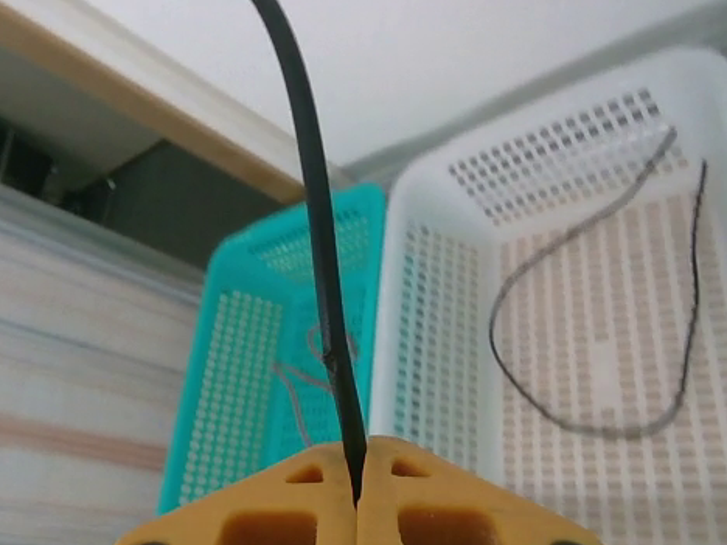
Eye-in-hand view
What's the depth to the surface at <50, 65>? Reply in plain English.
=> The surface at <50, 65> lies at roughly 0.599 metres from the camera.
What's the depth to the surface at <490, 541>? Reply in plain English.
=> The surface at <490, 541> lies at roughly 0.070 metres from the camera.
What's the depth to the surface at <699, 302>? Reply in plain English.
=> The surface at <699, 302> lies at roughly 0.415 metres from the camera.
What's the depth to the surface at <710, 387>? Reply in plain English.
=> The surface at <710, 387> lies at roughly 0.394 metres from the camera.
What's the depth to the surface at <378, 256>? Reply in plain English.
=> The surface at <378, 256> lies at roughly 0.508 metres from the camera.
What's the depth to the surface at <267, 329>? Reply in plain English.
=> The surface at <267, 329> lies at roughly 0.706 metres from the camera.
